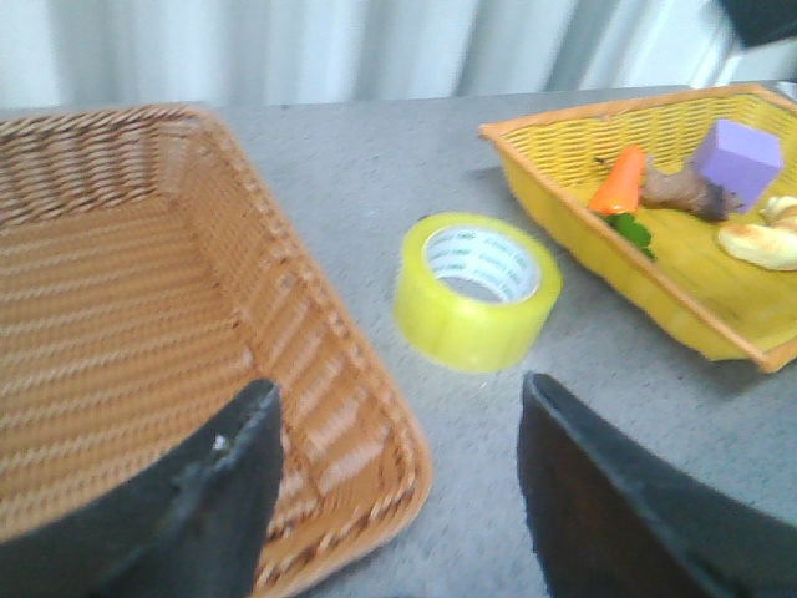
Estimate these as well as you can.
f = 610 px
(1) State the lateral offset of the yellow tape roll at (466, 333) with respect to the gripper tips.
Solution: With respect to the gripper tips, the lateral displacement of the yellow tape roll at (466, 333) is 4.6 centimetres right.
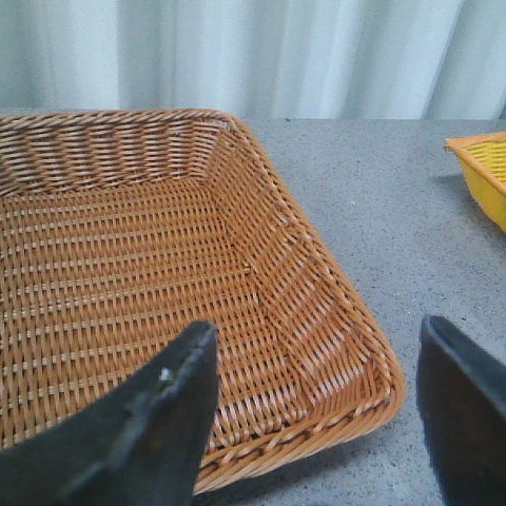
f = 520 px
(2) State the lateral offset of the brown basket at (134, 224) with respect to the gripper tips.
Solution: With respect to the gripper tips, the lateral displacement of the brown basket at (134, 224) is 13.9 centimetres left.
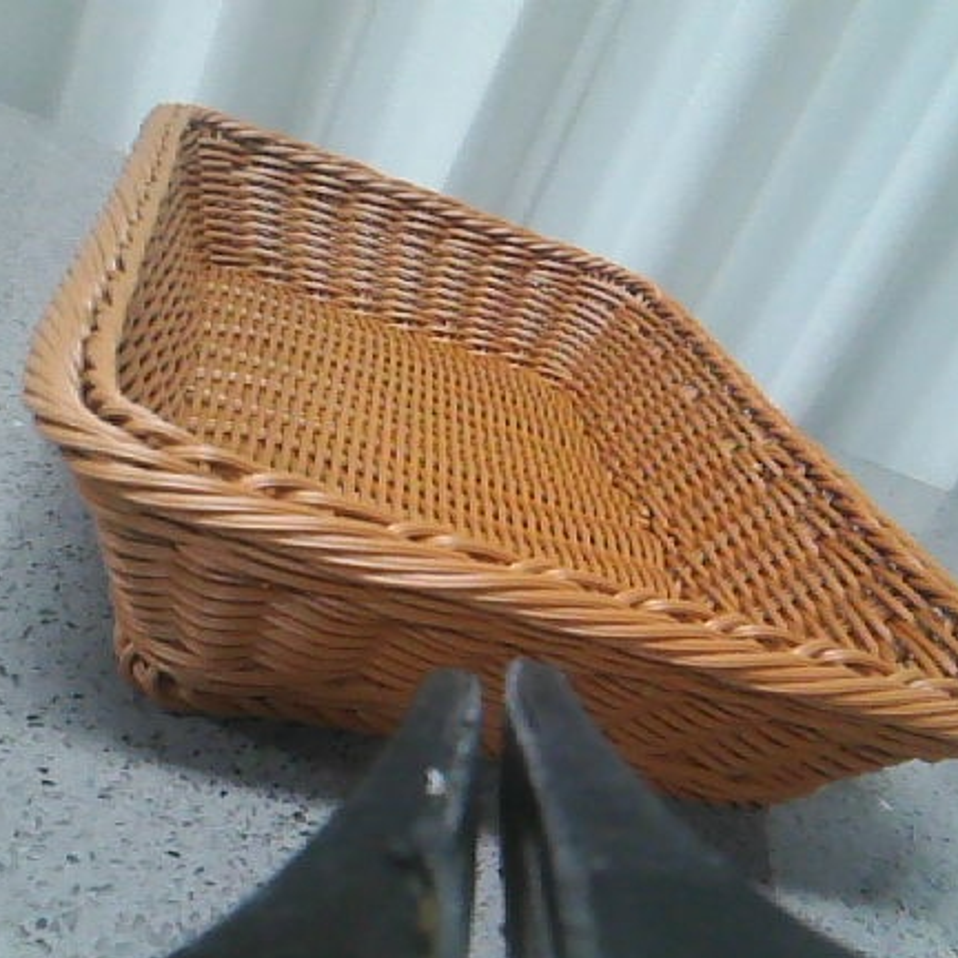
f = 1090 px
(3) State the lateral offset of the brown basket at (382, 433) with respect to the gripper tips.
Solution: With respect to the gripper tips, the lateral displacement of the brown basket at (382, 433) is 3.2 centimetres left.
